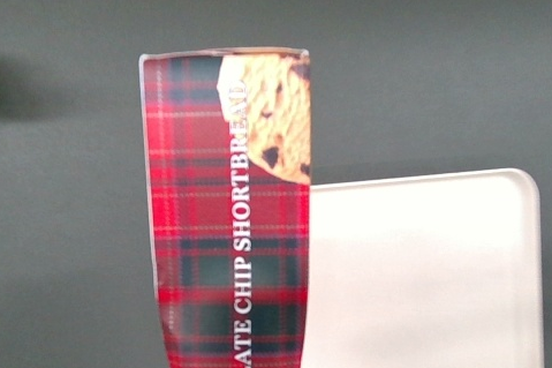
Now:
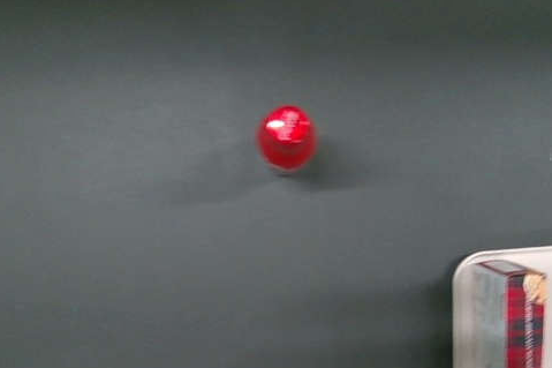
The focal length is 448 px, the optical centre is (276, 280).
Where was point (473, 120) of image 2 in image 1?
[195, 44]
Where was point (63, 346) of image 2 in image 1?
out of view
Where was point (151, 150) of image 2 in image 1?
out of view
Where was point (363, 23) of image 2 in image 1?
out of view
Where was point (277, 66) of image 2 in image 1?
out of view
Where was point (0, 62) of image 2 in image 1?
out of view
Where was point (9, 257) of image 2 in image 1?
out of view
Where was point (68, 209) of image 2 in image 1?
out of view
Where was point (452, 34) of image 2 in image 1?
out of view
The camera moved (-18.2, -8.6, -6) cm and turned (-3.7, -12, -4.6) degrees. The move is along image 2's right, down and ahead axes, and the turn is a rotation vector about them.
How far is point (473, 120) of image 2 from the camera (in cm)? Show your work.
Match in image 1: (195, 44)
Lens distortion: small
With the camera's turn undone = (195, 44) rotated by (3.7, 12, 4.6) degrees = (309, 7)
Shift in x = 309 - 473 = -164 px
Pixels from centre = 309 - 276 = 33 px
Depth = (focal length · move right - pixels from centre · move ahead) / shift = (448 · (-18.2) - 33 · (-6)) / (-164) = (-8153.6 - (-198)) / (-164) = -7955.6 / (-164) = 48.5 cm
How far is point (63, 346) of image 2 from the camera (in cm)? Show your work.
Match in image 1: out of view, so can't triangulate
Estimated depth ≈ 52.7 cm
